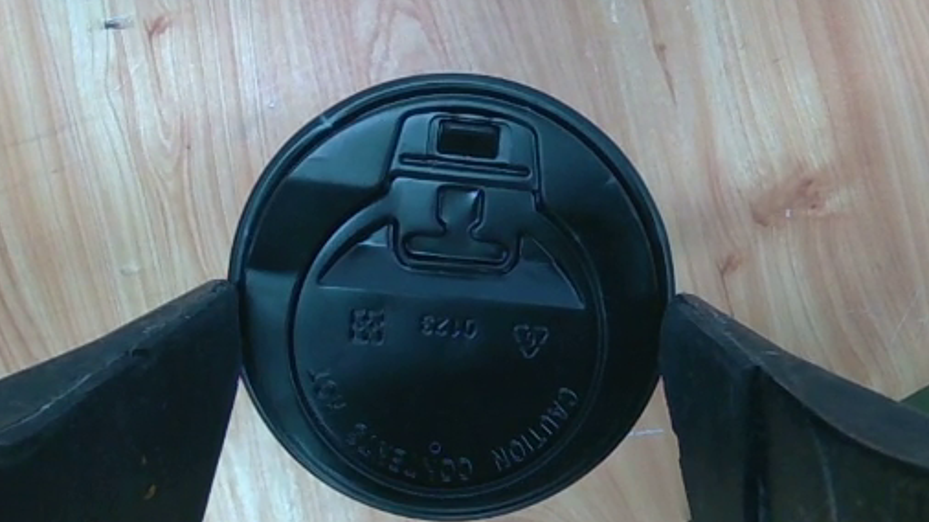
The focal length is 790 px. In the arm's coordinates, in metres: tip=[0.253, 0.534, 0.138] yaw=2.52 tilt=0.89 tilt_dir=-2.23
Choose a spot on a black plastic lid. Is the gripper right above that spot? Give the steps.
Black plastic lid: at (452, 261)
Going straight down, the gripper lands at: (449, 302)
Gap right in the image ≈ 0.001 m
Gap up in the image ≈ 0.008 m
Image right, in the arm's axes = (cos(yaw), sin(yaw)) = (cos(2.52), sin(2.52)) = (-0.813, 0.582)
Image up, in the arm's axes = (-sin(yaw), cos(yaw)) = (-0.582, -0.813)
Move = gap right · image right + gap up · image up = 0.001 · (-0.813, 0.582) + 0.008 · (-0.582, -0.813) = (-0.005, -0.006) m
New position = tip + move = (0.253, 0.534) + (-0.005, -0.006) = (0.248, 0.528) m
Length of the move = √((-0.005)² + (-0.006)²) = 0.008 m
Lined up (within 0.02 m)? 0.008 < 0.02, so yes
